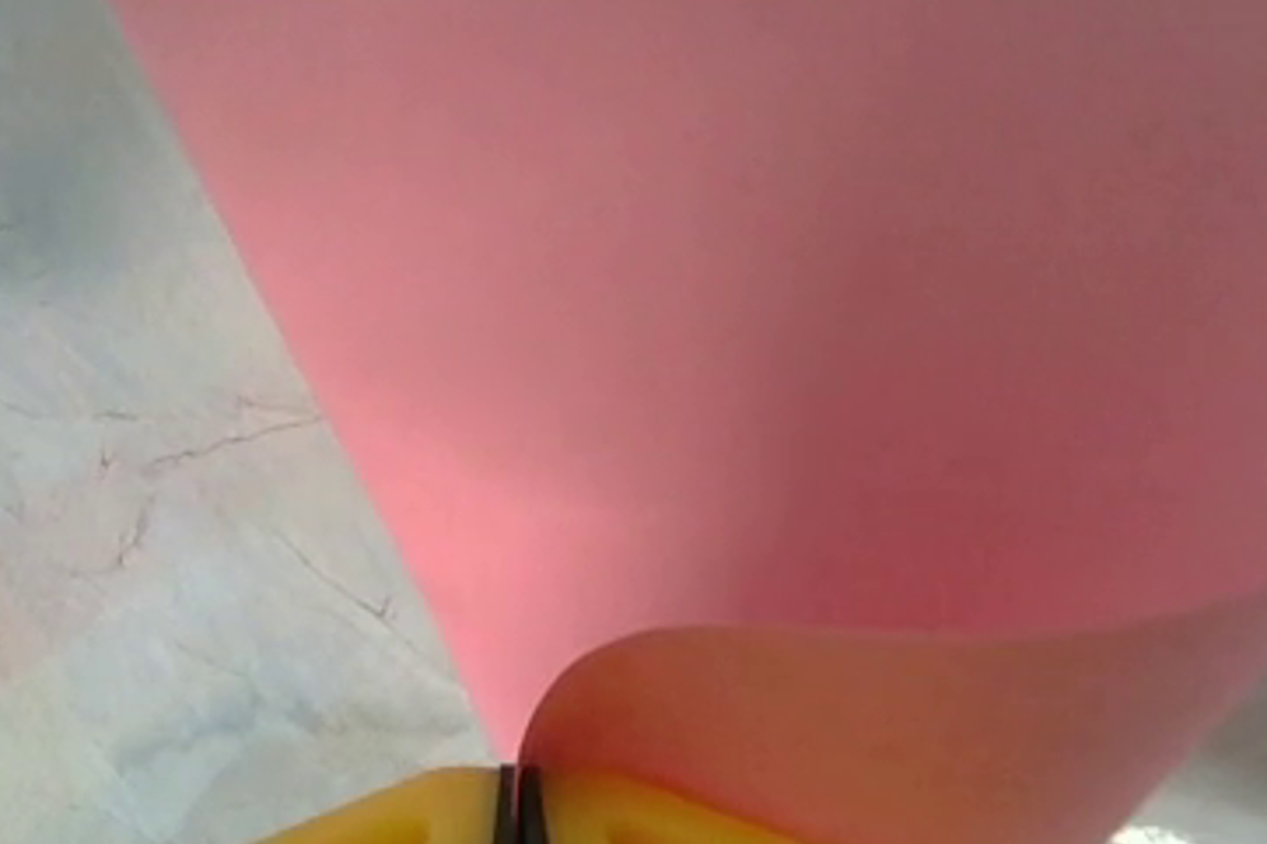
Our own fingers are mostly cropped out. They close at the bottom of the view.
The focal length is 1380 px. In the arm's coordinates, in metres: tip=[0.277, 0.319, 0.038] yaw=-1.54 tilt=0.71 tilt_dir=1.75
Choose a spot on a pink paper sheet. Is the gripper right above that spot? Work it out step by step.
Pink paper sheet: pixel (859, 22)
Going straight down, the gripper lands at: (723, 629)
Gap right in the picture ≈ 0.006 m
Gap up in the picture ≈ 0.051 m
Picture right, in the arm's axes = (cos(yaw), sin(yaw)) = (cos(-1.54), sin(-1.54)) = (0.031, -1.000)
Picture up, in the arm's axes = (-sin(yaw), cos(yaw)) = (1.000, 0.031)
Move = gap right · picture right + gap up · picture up = 0.006 · (0.031, -1.000) + 0.051 · (1.000, 0.031) = (0.051, -0.004) m
Target = tip + move = (0.277, 0.319) + (0.051, -0.004) = (0.328, 0.315) m
Length of the move = √(0.051² + (-0.004)²) = 0.051 m
Lined up (within 0.02 m)? 0.051 ≥ 0.02, so no
